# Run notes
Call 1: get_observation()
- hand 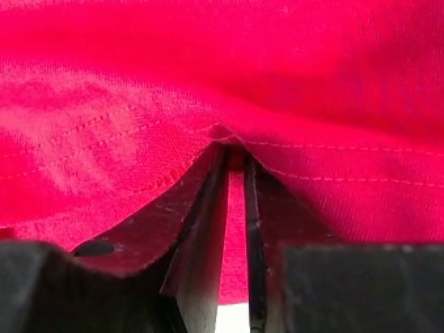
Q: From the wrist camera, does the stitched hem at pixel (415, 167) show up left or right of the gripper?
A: Right.
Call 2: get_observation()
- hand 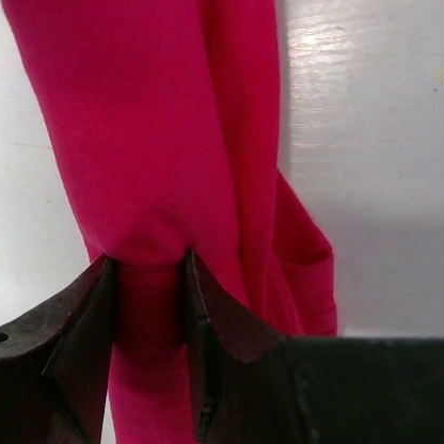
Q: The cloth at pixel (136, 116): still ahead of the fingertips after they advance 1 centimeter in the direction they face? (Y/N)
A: Y.
